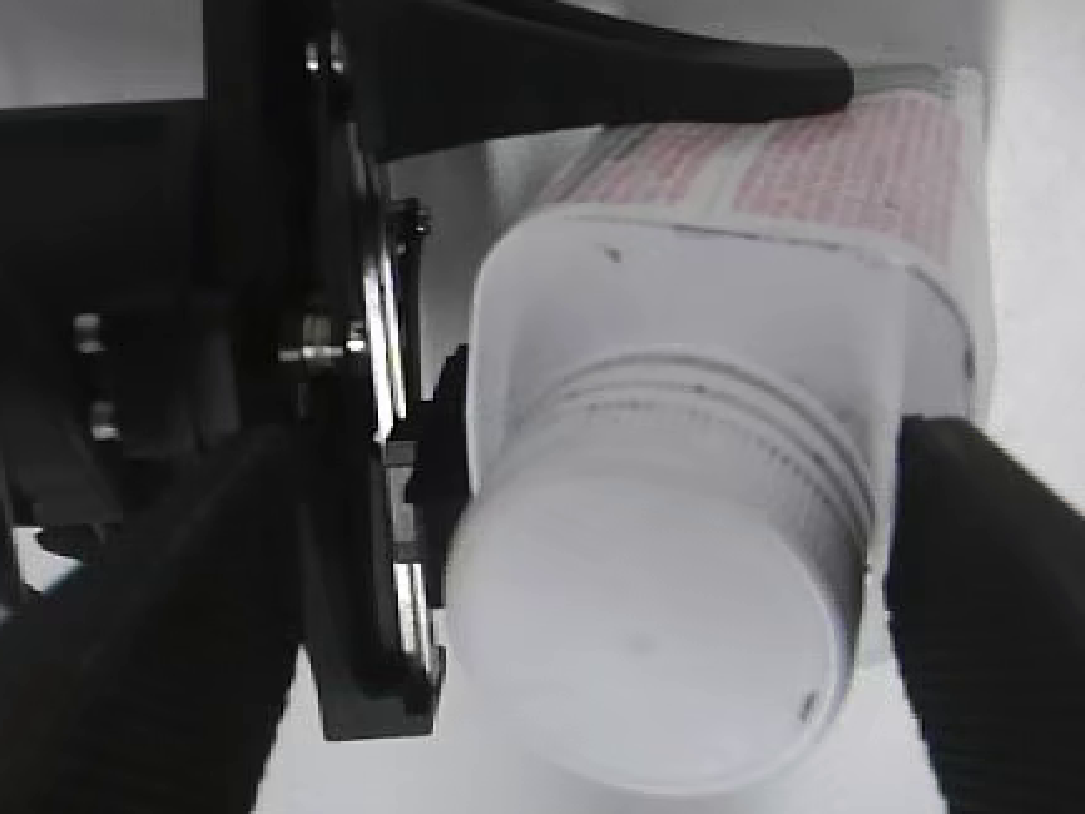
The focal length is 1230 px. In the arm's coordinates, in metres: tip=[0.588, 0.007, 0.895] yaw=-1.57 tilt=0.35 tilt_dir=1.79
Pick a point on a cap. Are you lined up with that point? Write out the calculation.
Cap: at (657, 617)
Where the gripper would land: (597, 515)
Offset right in the image ≈ 0.010 m
Offset up in the image ≈ 0.003 m
Image right, in the arm's axes = (cos(yaw), sin(yaw)) = (cos(-1.57), sin(-1.57)) = (0.001, -1.000)
Image up, in the arm's axes = (-sin(yaw), cos(yaw)) = (1.000, 0.001)
Move = offset right · image right + offset up · image up = 0.010 · (0.001, -1.000) + 0.003 · (1.000, 0.001) = (0.003, -0.010) m
New position = tip + move = (0.588, 0.007) + (0.003, -0.010) = (0.591, -0.003) m
Distance to move = √(0.003² + (-0.010)²) = 0.010 m
Lined up (within 0.02 m)? 0.010 < 0.02, so yes
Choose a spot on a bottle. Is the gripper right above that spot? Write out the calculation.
Bottle: at (768, 239)
Where the gripper would land: (597, 515)
Offset right in the image ≈ 0.011 m
Offset up in the image ≈ 0.022 m
Image right, in the arm's axes = (cos(yaw), sin(yaw)) = (cos(-1.57), sin(-1.57)) = (0.001, -1.000)
Image up, in the arm's axes = (-sin(yaw), cos(yaw)) = (1.000, 0.001)
Move = offset right · image right + offset up · image up = 0.011 · (0.001, -1.000) + 0.022 · (1.000, 0.001) = (0.022, -0.011) m
New position = tip + move = (0.588, 0.007) + (0.022, -0.011) = (0.610, -0.004) m
Distance to move = √(0.022² + (-0.011)²) = 0.025 m
Lined up (within 0.02 m)? 0.025 ≥ 0.02, so no
